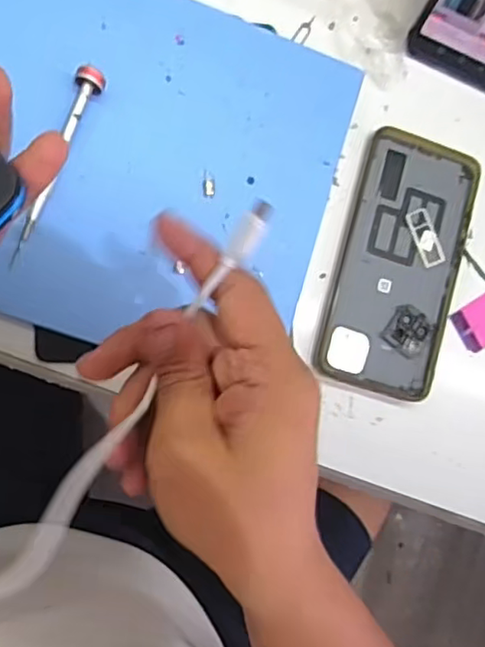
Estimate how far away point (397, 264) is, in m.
0.395
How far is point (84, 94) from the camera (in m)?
0.345
